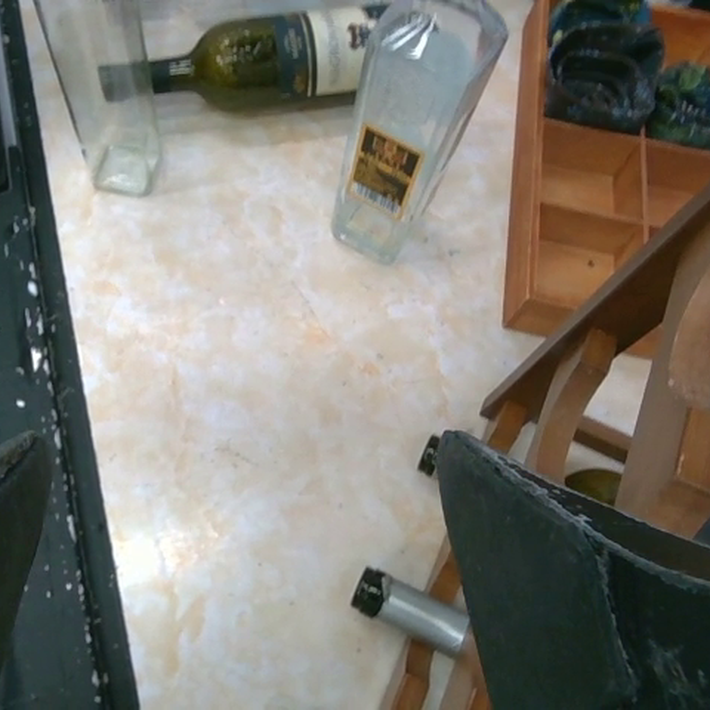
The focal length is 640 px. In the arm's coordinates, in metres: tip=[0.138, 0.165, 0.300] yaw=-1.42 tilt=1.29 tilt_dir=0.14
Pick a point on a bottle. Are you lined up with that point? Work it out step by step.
Bottle: at (438, 37)
Where the gripper would land if lowered straight down: (230, 577)
Error right in the picture: about 0.105 m
Error up in the picture: about 0.258 m
Picture right, in the arm's axes = (cos(yaw), sin(yaw)) = (cos(-1.42), sin(-1.42)) = (0.150, -0.989)
Picture up, in the arm's axes = (-sin(yaw), cos(yaw)) = (0.989, 0.150)
Move = error right * picture right + error up * picture up = 0.105 * (0.150, -0.989) + 0.258 * (0.989, 0.150) = (0.271, -0.065) m
Goal = tip + move = (0.138, 0.165) + (0.271, -0.065) = (0.409, 0.100) m
Length of the move = sqrt(0.271^2 + (-0.065)^2) = 0.279 m
Lined up (within 0.02 m)? 0.279 >= 0.02, so no
